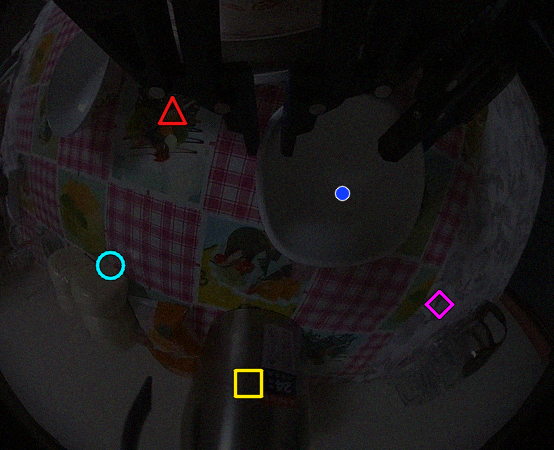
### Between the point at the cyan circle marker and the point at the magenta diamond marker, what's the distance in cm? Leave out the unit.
47.8

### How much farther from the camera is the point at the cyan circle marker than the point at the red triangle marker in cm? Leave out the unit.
5.1

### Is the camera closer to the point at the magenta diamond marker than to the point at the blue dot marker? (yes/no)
No

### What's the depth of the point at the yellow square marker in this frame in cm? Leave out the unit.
13.2

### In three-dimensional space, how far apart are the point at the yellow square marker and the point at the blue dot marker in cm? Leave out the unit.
17.9

